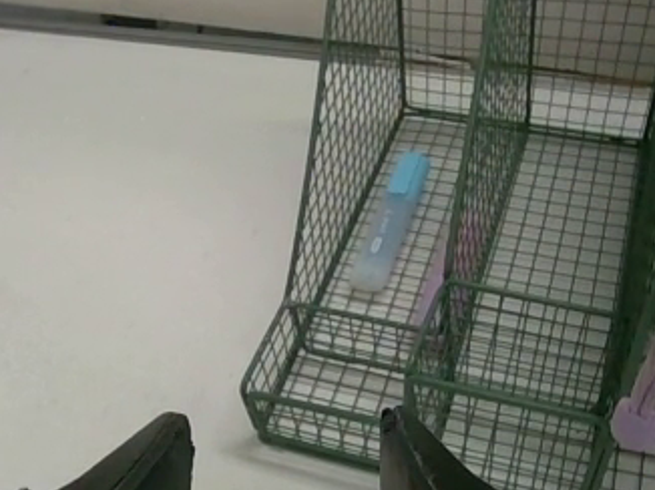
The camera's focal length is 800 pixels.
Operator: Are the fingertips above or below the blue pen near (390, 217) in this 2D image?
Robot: below
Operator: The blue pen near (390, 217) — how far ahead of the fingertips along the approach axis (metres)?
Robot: 0.296 m
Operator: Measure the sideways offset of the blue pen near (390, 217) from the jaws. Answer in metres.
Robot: 0.056 m to the right
